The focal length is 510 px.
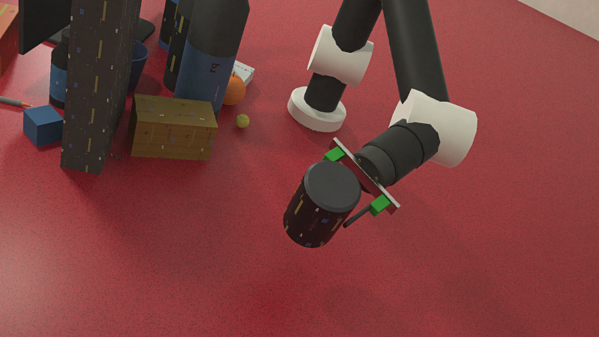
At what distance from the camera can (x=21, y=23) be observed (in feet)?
2.52

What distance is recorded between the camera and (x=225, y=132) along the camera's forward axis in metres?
0.95

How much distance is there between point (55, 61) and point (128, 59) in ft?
0.40

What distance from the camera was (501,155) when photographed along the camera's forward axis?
126.7 centimetres

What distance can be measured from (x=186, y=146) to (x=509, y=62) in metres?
1.45

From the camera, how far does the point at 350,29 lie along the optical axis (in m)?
0.94

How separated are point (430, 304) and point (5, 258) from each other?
0.60 metres

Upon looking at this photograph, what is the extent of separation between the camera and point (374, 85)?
1324mm

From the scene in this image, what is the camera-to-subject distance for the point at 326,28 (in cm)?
97.9

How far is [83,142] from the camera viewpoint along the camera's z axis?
2.371 ft

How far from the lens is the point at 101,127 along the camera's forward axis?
2.321 ft

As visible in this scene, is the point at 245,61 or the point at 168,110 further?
the point at 245,61

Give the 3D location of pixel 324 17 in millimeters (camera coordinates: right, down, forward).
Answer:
(78, -470, 1575)

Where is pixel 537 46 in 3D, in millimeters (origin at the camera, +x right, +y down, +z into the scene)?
(1017, -520, 2163)

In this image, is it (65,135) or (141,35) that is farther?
(141,35)

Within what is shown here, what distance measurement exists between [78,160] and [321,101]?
1.615 feet

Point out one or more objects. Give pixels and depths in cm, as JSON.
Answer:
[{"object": "block", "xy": [43, 125], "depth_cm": 74.6}, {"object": "ball", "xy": [242, 121], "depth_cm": 95.9}, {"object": "box", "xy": [171, 128], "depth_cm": 80.0}, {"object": "can", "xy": [321, 203], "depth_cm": 59.6}]
